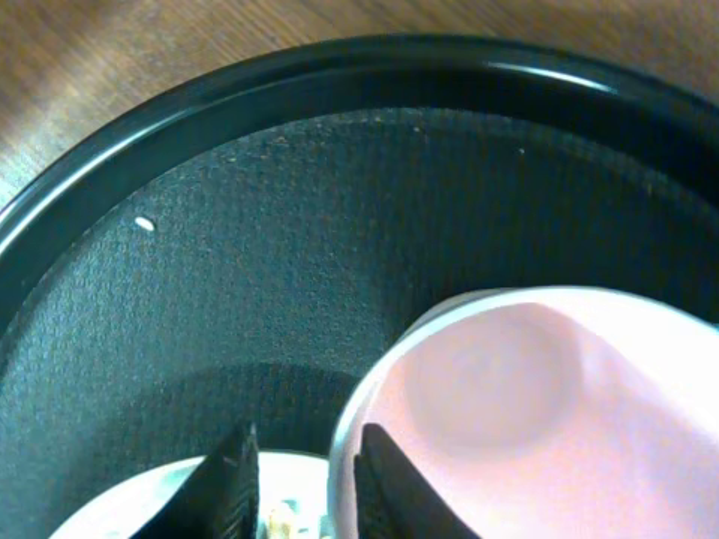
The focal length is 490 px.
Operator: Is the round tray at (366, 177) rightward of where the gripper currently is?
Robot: Yes
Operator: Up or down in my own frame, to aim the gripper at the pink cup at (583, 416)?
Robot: Down
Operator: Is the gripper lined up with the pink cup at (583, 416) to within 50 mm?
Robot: No
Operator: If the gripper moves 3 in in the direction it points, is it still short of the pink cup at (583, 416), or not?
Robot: No
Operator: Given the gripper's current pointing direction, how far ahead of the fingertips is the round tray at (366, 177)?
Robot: 90 mm
